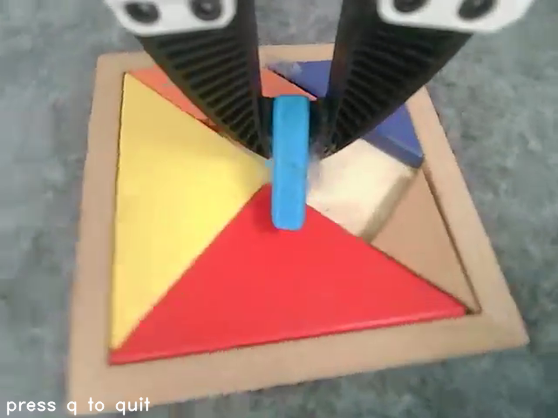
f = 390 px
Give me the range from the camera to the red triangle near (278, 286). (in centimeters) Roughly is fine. Roughly 11 centimetres
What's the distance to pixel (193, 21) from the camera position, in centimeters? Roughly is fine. Roughly 7 centimetres
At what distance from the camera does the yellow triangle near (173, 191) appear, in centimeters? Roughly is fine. Roughly 12 centimetres
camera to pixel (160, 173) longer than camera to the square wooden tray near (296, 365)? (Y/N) Y
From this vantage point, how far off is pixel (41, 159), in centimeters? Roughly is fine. Roughly 14 centimetres
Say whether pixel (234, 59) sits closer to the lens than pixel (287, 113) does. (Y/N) Y
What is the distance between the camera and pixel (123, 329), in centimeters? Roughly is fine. Roughly 10 centimetres
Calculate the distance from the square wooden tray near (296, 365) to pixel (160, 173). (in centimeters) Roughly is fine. Roughly 7 centimetres
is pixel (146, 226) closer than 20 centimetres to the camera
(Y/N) Y
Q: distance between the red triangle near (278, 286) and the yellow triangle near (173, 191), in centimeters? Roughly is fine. Roughly 4 centimetres
